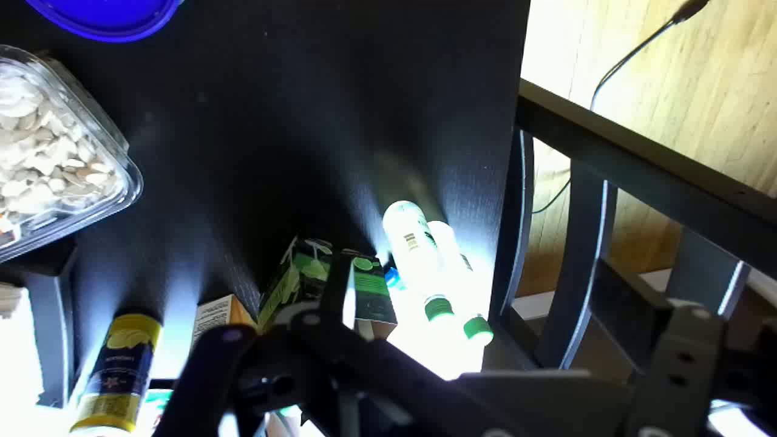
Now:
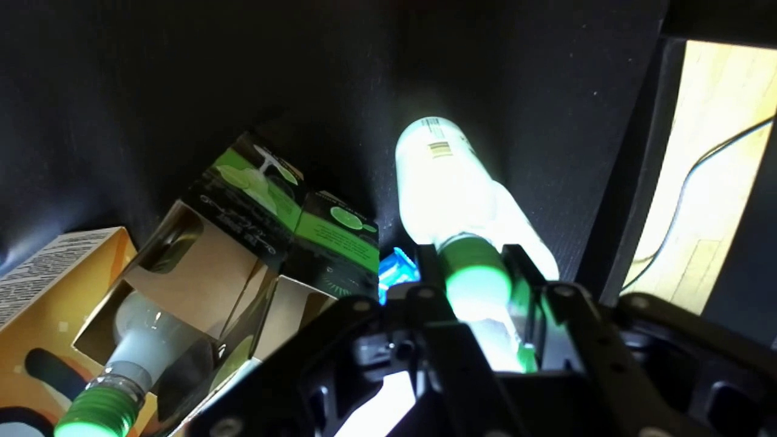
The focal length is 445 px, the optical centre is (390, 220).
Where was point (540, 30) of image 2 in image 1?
[448, 145]
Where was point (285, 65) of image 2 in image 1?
[311, 194]
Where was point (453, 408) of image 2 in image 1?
on the gripper
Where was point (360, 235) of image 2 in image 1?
[373, 272]
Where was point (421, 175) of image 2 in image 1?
[404, 255]
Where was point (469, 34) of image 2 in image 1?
[410, 156]
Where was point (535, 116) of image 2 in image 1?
[455, 184]
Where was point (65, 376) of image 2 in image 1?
hidden
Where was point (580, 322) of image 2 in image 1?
on the gripper
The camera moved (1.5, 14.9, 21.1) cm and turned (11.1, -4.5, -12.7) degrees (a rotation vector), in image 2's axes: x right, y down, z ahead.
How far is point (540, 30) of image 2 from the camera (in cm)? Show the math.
Match in image 1: (448, 145)
Lens distortion: small
Corrected for the turn = (448, 145) rotated by (-11.1, 4.5, 12.7) degrees = (489, 249)
Shift in y = 249 - 30 = 219 px
Pixels from centre = 249 - 220 = 29 px
Depth = (focal length × move down - pixels from centre × move ahead) / shift = (445 × 14.9 - 29 × 21.1) / 219 = (6630.5 - 611.9) / 219 = 6018.6 / 219 = 27.5 cm
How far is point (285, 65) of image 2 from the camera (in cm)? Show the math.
Match in image 1: (311, 194)
Lens distortion: small
Corrected for the turn = (311, 194) rotated by (-11.1, 4.5, 12.7) degrees = (344, 267)
Shift in y = 267 - 65 = 202 px
Pixels from centre = 267 - 220 = 47 px
Depth = (focal length × move down - pixels from centre × move ahead) / shift = (445 × 14.9 - 47 × 21.1) / 202 = (6630.5 - 991.7) / 202 = 5638.8 / 202 = 27.9 cm
